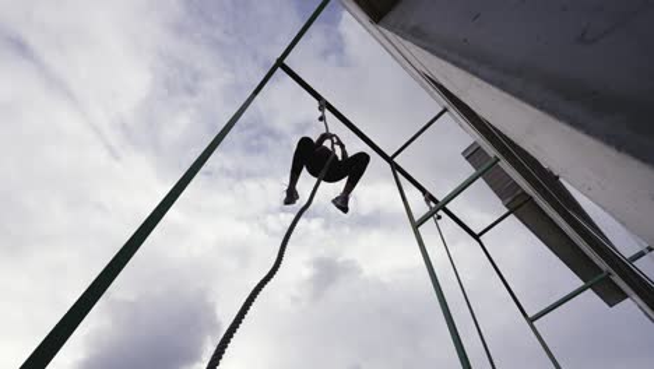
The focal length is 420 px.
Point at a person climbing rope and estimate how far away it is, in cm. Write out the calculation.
Pixel: (334, 172)
Edge pixels: (292, 164), (364, 171)
Size in the image = sqrt((364 - 292)**2 + (171 - 164)**2) = 72 px
True size ~ 58.2 cm
Depth = focal length * true size / size in the image = 420 * 58.2 / 72 = 339.5 cm
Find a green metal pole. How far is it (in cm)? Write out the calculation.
Pixel: (457, 190)
Edge pixels: (417, 224), (496, 158)
Size in the image = sqrt((496 - 417)**2 + (224 - 158)**2) = 103 px
True size ~ 71.8 cm
Depth = focal length * true size / size in the image = 420 * 71.8 / 103 = 292.8 cm
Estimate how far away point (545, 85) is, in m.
1.396
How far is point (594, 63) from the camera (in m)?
1.287
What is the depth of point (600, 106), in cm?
127.4
